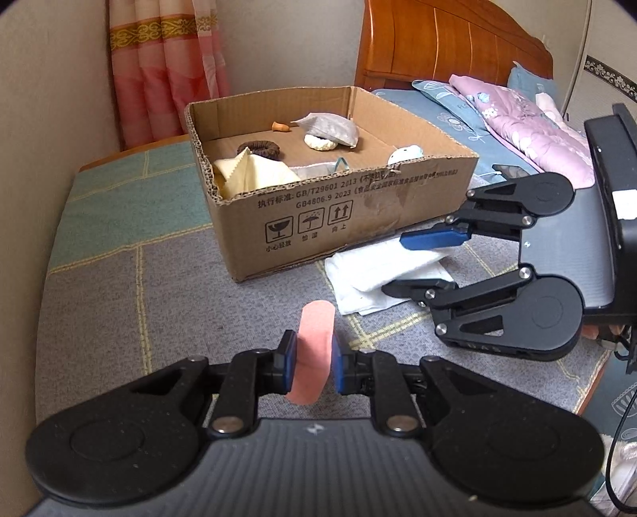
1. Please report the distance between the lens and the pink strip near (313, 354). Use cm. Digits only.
15.1
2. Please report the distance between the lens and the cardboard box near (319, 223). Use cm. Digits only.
21.3
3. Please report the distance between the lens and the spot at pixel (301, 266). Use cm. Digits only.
23.8
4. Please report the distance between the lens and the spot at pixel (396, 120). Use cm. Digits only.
33.9
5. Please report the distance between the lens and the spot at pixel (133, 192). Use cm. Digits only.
28.9
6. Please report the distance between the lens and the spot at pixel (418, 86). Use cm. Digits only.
105.8
